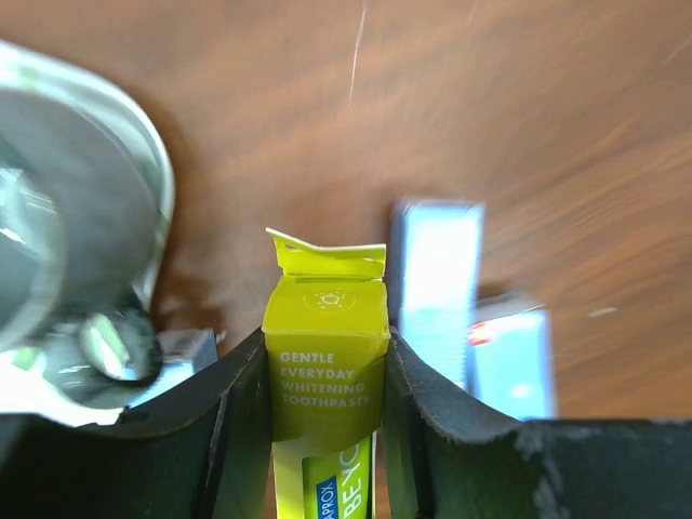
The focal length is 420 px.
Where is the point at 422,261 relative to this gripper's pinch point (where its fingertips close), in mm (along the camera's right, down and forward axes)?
(39, -25, 39)

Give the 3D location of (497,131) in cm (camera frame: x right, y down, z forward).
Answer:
(7.4, -6.7, 21.3)

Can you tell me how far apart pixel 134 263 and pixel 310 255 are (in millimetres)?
83

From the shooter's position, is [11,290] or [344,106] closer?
[11,290]

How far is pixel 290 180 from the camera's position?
21.2 cm

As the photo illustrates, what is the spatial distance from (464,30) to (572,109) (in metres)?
0.068

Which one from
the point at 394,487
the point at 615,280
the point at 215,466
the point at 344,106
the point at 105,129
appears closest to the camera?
the point at 215,466

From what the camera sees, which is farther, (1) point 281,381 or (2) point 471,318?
(2) point 471,318

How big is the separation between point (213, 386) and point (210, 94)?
16.0 centimetres

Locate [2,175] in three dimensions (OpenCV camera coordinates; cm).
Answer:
(-9.9, -2.5, 11.8)

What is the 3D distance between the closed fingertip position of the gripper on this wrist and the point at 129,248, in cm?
8.6

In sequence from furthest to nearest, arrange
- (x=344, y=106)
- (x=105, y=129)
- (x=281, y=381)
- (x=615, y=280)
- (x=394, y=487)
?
(x=615, y=280), (x=344, y=106), (x=105, y=129), (x=281, y=381), (x=394, y=487)

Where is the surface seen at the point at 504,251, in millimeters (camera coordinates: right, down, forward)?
(82, -6, 227)

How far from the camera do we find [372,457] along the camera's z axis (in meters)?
0.139

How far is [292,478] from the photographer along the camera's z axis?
0.128 metres

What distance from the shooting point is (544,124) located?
213mm

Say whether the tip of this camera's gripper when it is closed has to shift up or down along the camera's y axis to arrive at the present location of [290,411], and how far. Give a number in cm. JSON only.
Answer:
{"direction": "down", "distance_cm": 1.8}

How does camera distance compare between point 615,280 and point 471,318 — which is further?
point 615,280

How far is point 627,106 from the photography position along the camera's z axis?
21.4 centimetres

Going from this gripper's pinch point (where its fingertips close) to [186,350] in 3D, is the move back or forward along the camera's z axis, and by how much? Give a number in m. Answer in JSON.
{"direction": "forward", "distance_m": 0.051}

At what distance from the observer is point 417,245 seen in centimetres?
18.5

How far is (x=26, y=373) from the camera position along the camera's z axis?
0.220 m

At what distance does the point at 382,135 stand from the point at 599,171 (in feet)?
0.384

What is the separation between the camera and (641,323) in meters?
0.242

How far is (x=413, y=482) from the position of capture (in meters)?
0.068

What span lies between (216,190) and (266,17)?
8.4 centimetres

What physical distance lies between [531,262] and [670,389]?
0.126 metres
